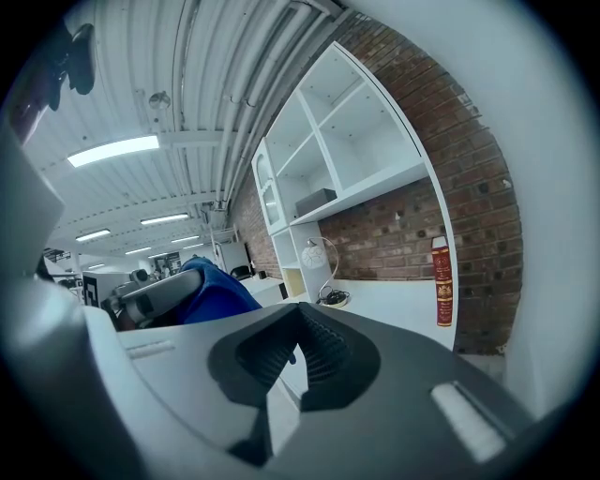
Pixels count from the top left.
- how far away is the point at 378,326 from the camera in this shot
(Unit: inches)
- 2.6 in
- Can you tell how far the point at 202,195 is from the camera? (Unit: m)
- 3.202 m
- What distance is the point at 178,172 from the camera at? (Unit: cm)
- 212.6 cm
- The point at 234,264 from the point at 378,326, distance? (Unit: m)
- 3.072 m
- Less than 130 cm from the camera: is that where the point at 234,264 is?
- no
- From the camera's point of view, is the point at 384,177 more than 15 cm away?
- yes
